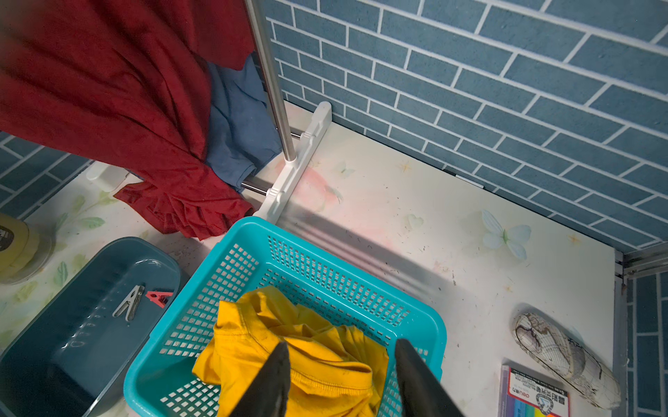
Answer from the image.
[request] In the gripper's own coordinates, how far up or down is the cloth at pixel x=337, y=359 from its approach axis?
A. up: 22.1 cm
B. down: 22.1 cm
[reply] B.
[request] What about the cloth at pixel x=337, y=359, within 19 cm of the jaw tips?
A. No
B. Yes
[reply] A.
